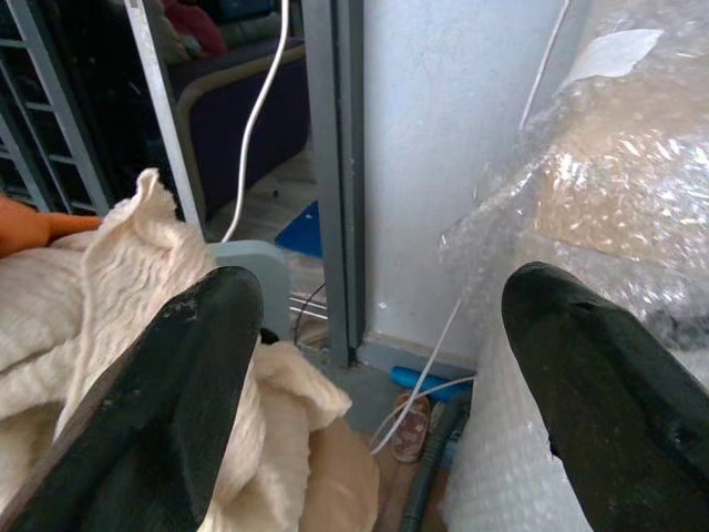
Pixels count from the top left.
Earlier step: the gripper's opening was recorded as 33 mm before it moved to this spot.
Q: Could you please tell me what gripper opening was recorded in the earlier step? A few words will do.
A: 33 mm
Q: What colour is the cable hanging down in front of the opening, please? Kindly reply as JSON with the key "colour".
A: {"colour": "white"}
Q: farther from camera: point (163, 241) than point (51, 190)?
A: no
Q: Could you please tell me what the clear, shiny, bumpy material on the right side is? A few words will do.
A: Bubble wrap
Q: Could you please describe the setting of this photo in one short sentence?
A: It is a cluttered corner beside a pale wall and a grey-framed opening.
